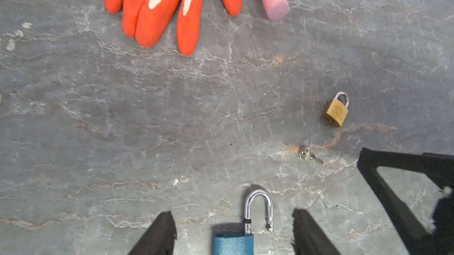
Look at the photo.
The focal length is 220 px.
(1) To push the small silver key at x=306, y=154 off the nearer of the photo's left and right edges, which side of it do I poke, right or left?
Solution: Left
(2) Scanning upward from the bottom edge of the image, which of the small silver key at x=306, y=154 or the brass padlock at x=336, y=113 do you hit first?
Solution: The small silver key
